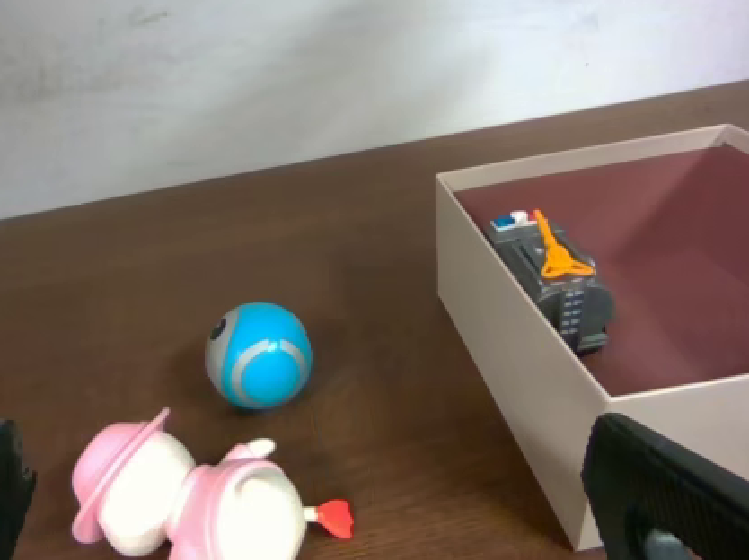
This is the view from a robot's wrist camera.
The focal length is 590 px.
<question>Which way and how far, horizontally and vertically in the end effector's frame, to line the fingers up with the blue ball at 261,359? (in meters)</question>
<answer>0.026 m left / 0.115 m down</answer>
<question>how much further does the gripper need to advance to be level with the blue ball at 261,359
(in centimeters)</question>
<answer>~17.4 cm</answer>
